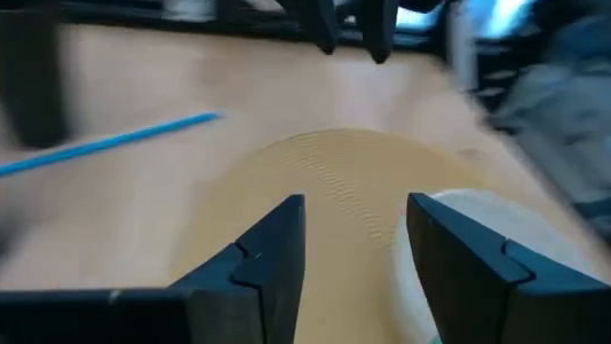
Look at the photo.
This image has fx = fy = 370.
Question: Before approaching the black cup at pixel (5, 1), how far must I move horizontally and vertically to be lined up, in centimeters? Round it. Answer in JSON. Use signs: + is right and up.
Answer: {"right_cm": -26, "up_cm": 6}

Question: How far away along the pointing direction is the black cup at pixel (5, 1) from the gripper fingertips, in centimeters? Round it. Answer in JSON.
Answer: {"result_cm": 21}

